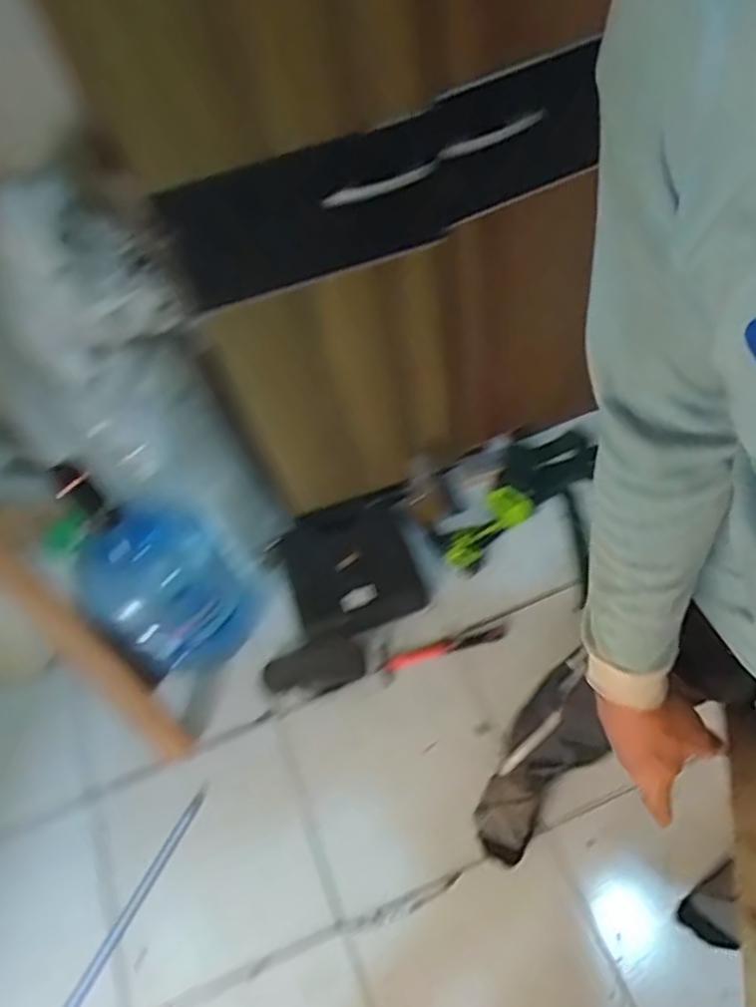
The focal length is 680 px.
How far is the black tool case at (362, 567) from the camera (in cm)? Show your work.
Edges: (329, 506), (372, 629)
Actual size ≈ 28.8 cm
Size in the image = sqrt((372 - 329)^2 + (629 - 506)^2) = 130 px
Depth = focal length * actual size / size in the image = 680 * 28.8 / 130 = 150.6 cm
